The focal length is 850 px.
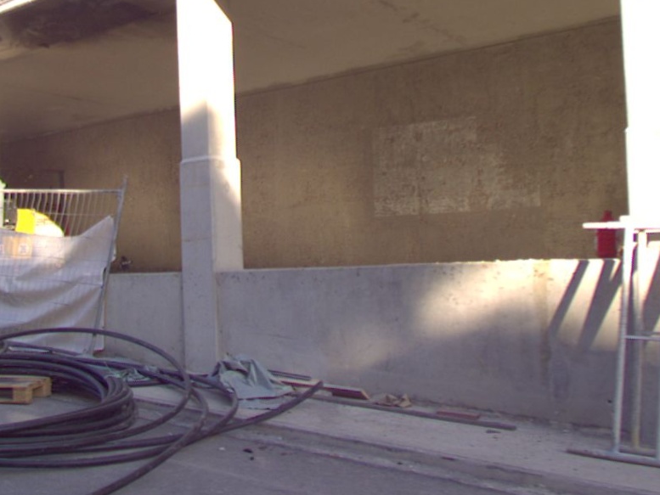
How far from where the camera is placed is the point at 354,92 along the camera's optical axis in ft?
41.6

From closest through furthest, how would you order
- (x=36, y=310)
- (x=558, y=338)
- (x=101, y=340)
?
(x=558, y=338) < (x=101, y=340) < (x=36, y=310)

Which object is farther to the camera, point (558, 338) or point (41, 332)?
point (41, 332)

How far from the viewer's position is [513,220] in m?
11.4

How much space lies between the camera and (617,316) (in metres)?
5.94

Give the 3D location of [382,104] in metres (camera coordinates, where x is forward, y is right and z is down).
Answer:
(12.43, 0.75, -2.03)

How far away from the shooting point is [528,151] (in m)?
11.2

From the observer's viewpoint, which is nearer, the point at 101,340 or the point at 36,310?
the point at 101,340

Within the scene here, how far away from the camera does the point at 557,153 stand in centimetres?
1105

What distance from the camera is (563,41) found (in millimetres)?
11025

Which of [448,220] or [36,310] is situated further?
[448,220]

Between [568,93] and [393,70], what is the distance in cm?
253

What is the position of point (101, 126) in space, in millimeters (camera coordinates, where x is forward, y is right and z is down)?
(15733, -4360, -2238)

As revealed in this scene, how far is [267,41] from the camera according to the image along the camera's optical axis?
35.6ft

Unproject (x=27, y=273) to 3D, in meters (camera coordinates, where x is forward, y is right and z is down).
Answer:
(9.45, -3.48, 0.30)

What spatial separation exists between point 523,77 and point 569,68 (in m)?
0.59

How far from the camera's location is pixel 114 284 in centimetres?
872

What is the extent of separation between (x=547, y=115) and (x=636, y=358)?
19.0 ft

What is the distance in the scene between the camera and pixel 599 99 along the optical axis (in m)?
10.7

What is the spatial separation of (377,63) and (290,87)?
160 centimetres

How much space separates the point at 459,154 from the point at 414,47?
5.00 feet

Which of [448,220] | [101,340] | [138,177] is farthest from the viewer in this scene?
[138,177]

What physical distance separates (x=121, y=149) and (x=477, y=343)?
10.6 meters
